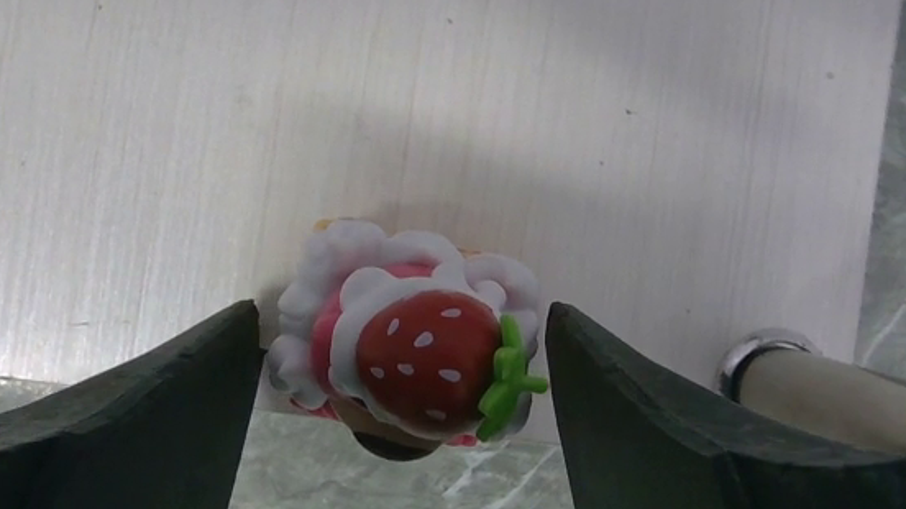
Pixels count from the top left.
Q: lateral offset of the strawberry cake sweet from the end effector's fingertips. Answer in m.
right 0.003 metres
